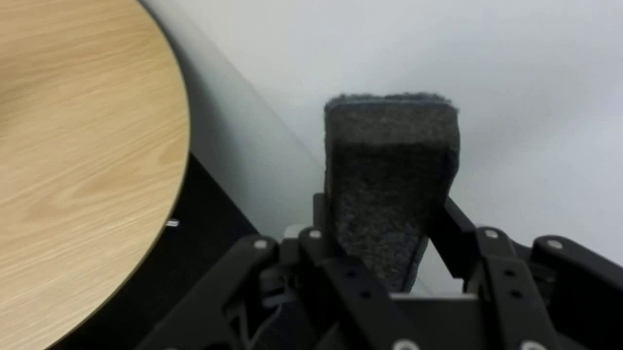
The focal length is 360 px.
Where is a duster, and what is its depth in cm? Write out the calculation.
Pixel: (394, 161)
Edges: (325, 193), (448, 192)
Apparent size = √((448 - 325)² + (193 - 192)²) = 123 px
Actual size ≈ 4.8 cm
Distance from the camera = focal length · actual size / apparent size = 360 · 4.8 / 123 = 14.0 cm
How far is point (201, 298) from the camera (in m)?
0.09
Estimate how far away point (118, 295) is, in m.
1.16
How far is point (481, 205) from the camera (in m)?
0.31
